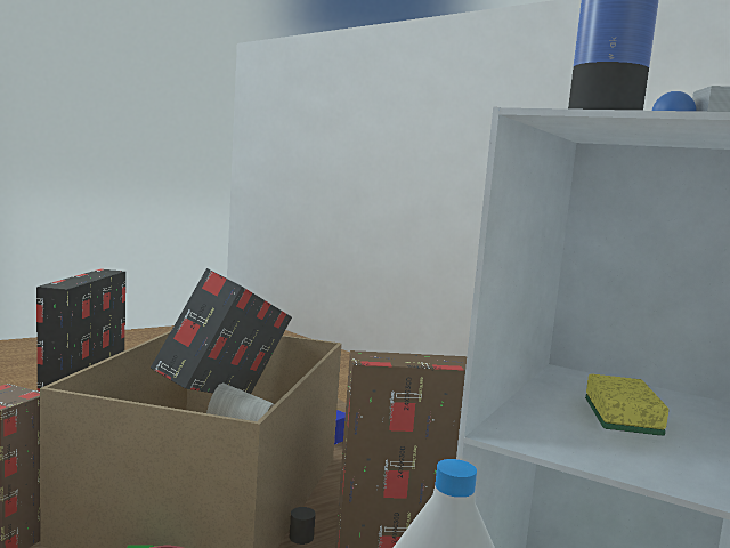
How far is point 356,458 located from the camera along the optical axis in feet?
2.535

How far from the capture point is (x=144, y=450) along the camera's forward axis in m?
0.802

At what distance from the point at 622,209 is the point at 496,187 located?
29.4 cm

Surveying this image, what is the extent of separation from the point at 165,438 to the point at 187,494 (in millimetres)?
76

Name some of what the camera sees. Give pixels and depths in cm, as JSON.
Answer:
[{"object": "cylinder", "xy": [302, 525], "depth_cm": 90.2}, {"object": "sponge", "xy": [626, 404], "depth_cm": 61.9}, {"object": "box", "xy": [221, 337], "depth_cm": 86.8}]

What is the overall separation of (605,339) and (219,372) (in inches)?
20.54

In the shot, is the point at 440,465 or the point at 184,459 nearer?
the point at 440,465

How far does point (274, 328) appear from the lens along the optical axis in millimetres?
1020

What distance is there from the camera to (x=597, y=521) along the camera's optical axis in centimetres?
82.7

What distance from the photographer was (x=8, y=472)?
80.4cm

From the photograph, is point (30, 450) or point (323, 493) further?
point (323, 493)

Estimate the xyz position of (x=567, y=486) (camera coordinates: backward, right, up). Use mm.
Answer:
(-842, 267, -280)

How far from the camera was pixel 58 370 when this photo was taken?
104.9cm

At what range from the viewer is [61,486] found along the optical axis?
2.745ft

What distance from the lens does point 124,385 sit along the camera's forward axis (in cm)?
100.7

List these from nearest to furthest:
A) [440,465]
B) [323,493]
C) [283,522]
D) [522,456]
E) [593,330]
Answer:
[440,465]
[522,456]
[593,330]
[283,522]
[323,493]

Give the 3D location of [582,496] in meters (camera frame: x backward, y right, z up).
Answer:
(-0.834, 0.283, -0.289)

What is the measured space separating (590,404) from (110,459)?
0.589 meters
